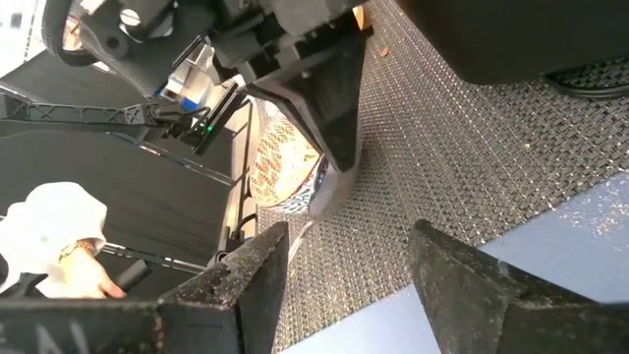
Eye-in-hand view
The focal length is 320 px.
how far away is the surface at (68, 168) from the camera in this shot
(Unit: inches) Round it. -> 75
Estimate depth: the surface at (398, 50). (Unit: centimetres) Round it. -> 28
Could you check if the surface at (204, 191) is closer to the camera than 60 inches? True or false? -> false
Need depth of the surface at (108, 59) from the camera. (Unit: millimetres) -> 113
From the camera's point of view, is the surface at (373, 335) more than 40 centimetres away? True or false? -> false
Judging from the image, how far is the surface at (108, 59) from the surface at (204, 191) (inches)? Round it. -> 97
